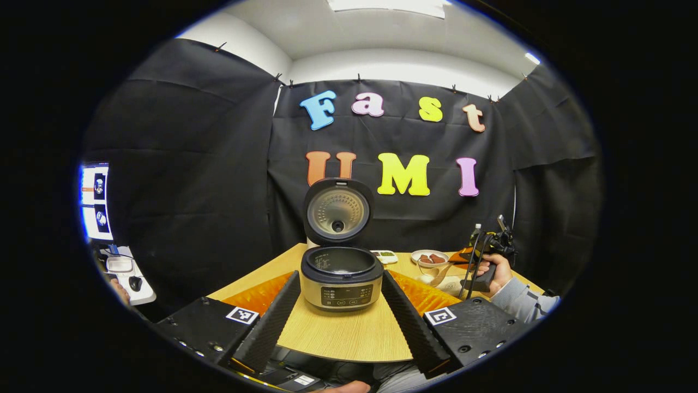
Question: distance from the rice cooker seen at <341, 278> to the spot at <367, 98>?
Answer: 1227 mm

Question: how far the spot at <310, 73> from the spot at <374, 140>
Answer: 948 mm

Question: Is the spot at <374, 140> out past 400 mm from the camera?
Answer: yes

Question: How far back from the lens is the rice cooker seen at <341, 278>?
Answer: 378 mm

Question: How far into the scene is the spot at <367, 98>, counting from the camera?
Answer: 1033 mm

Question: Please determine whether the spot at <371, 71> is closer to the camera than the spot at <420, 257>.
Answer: no

